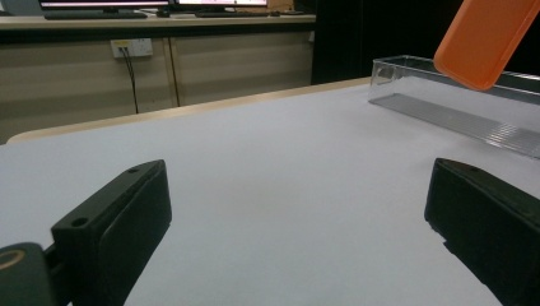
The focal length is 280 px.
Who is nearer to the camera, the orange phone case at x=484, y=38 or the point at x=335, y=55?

orange phone case at x=484, y=38

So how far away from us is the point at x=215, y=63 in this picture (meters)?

1.549

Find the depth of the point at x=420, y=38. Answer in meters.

1.140

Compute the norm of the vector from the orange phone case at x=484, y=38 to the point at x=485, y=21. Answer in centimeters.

1.7

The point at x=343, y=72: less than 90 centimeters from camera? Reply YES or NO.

NO

